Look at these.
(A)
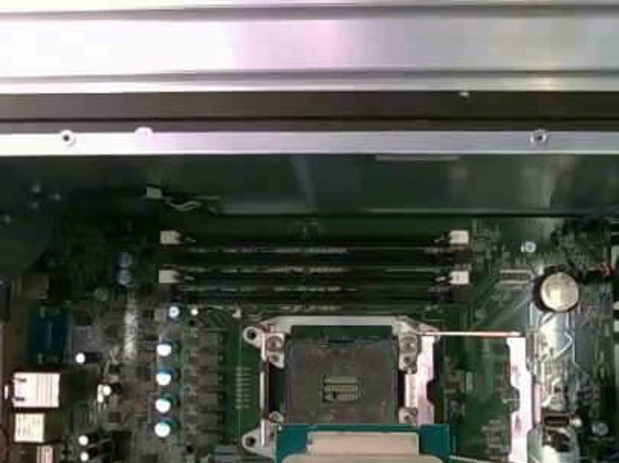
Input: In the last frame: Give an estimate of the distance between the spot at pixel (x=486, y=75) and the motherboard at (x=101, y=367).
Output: 10.4 inches
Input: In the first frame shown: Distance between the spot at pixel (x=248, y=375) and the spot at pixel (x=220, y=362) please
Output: 0.6 inches
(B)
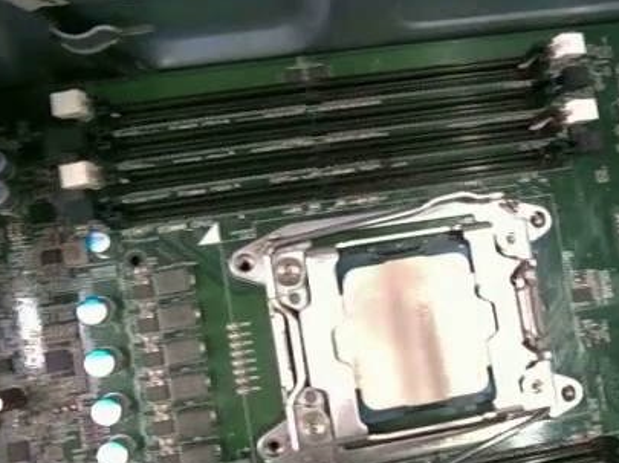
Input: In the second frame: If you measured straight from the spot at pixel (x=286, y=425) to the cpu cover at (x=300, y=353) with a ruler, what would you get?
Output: 0.9 inches
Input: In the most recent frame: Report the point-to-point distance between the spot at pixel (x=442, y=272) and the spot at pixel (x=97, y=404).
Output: 4.2 inches
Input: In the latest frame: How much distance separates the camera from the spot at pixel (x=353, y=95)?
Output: 7.6 inches
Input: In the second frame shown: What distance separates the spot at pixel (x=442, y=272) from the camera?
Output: 7.1 inches
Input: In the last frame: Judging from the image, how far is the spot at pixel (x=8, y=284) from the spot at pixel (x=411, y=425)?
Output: 5.0 inches
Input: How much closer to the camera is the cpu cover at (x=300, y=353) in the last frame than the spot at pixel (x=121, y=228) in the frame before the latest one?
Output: 6.0 inches
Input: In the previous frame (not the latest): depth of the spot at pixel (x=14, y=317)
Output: 11.8 inches
